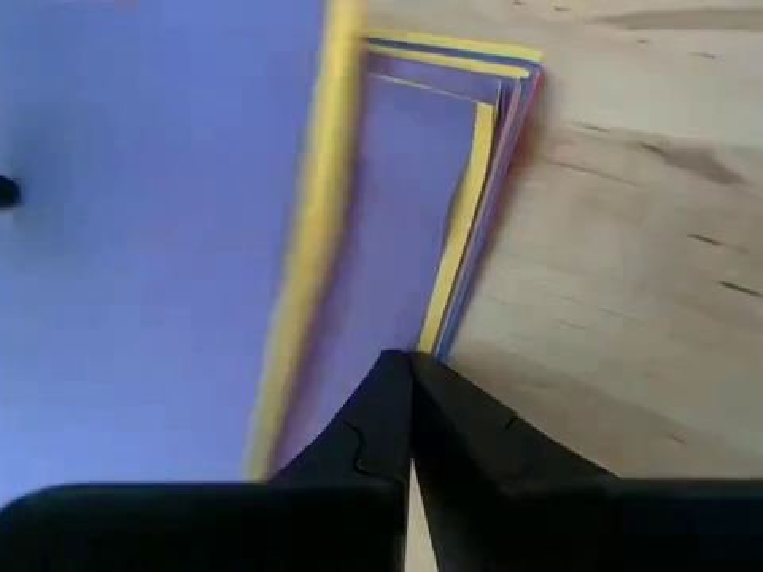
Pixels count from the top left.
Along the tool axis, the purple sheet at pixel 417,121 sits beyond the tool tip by 2.3cm.
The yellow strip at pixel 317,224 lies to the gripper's left.
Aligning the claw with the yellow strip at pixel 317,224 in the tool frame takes 2.4cm to the left and 2.6cm up.
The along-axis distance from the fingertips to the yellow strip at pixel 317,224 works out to 3.0cm.
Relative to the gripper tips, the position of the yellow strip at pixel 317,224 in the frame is higher.
